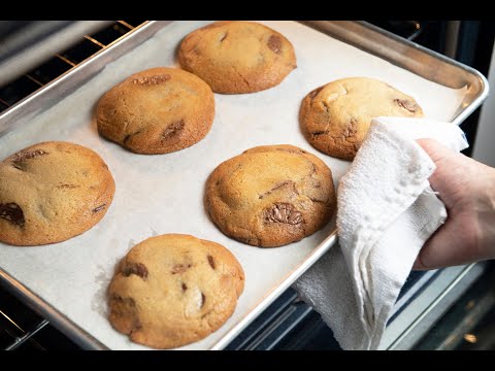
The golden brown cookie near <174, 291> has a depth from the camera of 84.2 cm.
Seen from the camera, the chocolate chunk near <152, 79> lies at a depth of 100.4 cm.
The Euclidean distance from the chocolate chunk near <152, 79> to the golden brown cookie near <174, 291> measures 24.4 cm.
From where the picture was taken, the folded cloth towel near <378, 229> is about 87.4 cm away.
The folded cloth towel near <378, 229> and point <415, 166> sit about 5.9 cm from each other.
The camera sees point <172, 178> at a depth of 95.1 cm.
